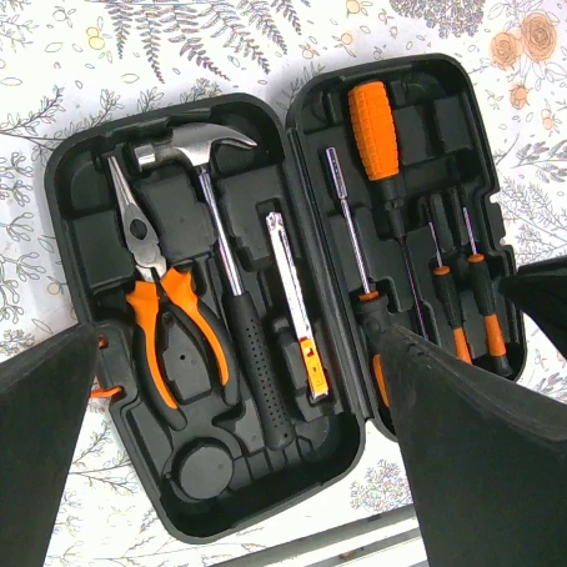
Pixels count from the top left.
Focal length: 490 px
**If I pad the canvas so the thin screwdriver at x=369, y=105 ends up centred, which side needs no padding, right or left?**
left

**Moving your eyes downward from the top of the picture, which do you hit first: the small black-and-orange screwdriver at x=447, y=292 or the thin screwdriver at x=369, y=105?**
the thin screwdriver

